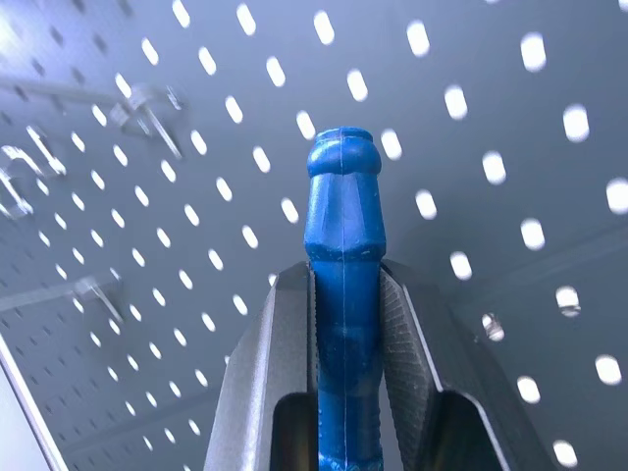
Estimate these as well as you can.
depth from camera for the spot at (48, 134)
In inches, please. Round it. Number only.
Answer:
8
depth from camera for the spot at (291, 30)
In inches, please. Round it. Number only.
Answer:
6
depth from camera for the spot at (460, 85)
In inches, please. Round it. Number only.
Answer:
5
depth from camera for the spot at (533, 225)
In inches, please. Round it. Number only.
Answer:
5
